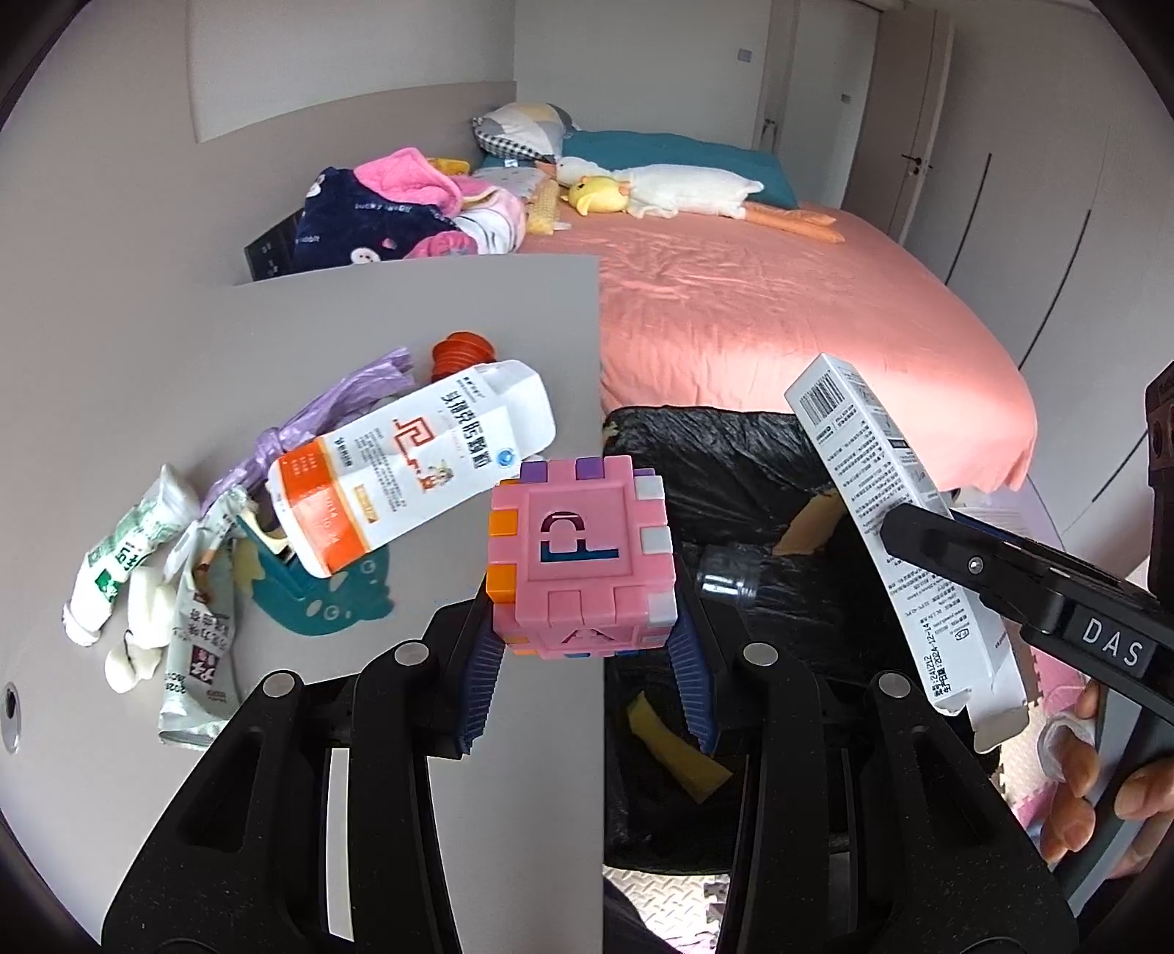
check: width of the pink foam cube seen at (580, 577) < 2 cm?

no

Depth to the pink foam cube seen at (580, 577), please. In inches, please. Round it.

~3 in

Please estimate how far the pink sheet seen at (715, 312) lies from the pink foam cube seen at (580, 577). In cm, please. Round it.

~98 cm

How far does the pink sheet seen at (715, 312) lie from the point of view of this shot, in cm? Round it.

~95 cm

